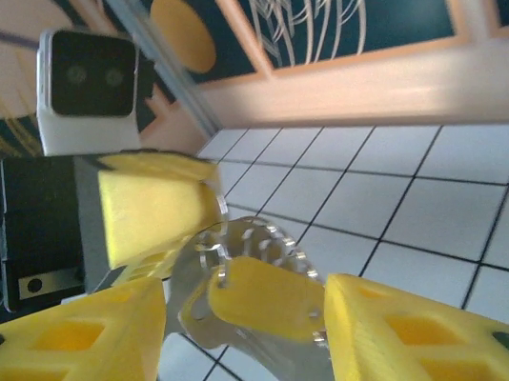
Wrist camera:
Will moving the gripper forward by 0.02 m undershoot the silver blade at pixel (191, 326) at the fingertips?
A: Yes
B: No
B
To move the yellow-headed key at pixel (268, 297) onto the spot where the silver blade at pixel (191, 326) is, which way and how far in camera left/right, up/down and forward/back?
A: 0.023 m to the left; 0.009 m down; 0.002 m forward
B: 0.023 m to the right; 0.009 m down; 0.002 m forward
A
